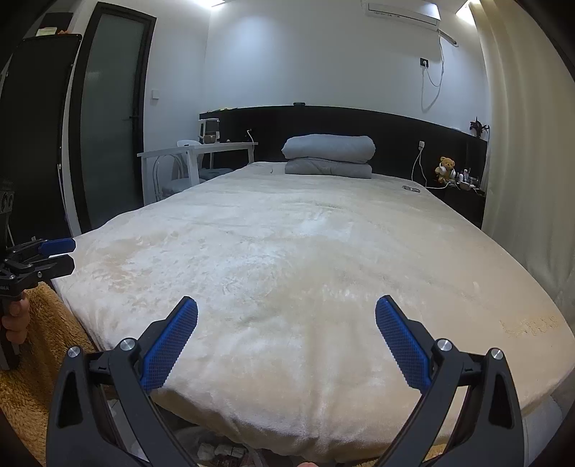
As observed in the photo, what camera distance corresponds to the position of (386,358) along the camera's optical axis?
9.34 inches

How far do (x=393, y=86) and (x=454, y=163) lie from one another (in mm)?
911

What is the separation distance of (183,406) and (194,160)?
1.349m

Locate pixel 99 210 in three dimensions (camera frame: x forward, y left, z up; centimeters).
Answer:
(116.4, 134.1, 20.5)

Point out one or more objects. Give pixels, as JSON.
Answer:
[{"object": "brown rug", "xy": [40, 323]}]

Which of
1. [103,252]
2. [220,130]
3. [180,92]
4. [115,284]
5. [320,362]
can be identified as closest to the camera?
[320,362]

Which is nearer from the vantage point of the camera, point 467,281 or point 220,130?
point 467,281

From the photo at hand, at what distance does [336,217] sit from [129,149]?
1661 mm

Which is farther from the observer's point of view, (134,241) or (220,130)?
(220,130)

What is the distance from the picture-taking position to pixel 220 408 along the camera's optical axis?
19.4cm

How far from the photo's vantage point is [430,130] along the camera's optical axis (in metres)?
1.538

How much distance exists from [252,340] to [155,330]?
22.2 centimetres

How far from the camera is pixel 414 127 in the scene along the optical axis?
1.574 metres

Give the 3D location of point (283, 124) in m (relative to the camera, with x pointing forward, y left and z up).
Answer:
(1.901, 0.013, 1.080)

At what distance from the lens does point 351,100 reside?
1.686m

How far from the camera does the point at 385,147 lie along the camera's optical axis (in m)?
1.726

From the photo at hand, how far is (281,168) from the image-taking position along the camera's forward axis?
1781 millimetres

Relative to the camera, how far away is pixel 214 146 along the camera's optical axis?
1.354 metres
